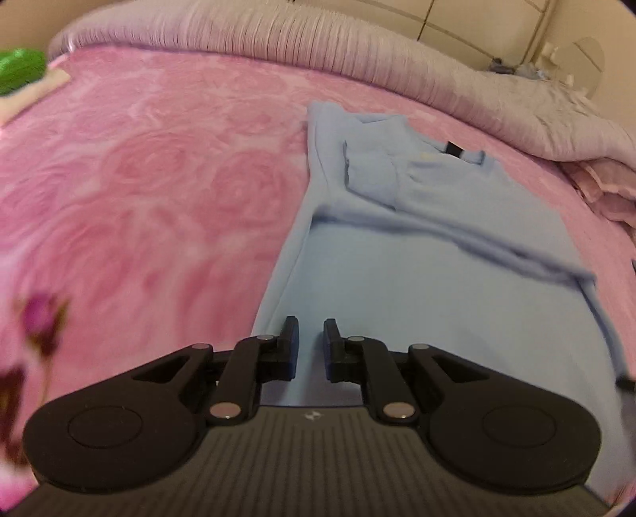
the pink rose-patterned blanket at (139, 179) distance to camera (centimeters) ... 22.4
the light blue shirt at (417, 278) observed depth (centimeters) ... 21.3
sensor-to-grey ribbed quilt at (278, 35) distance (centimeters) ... 50.5
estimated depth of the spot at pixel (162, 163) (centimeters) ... 24.7
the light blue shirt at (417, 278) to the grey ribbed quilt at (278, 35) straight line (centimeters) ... 58.8
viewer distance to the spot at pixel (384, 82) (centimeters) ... 56.3
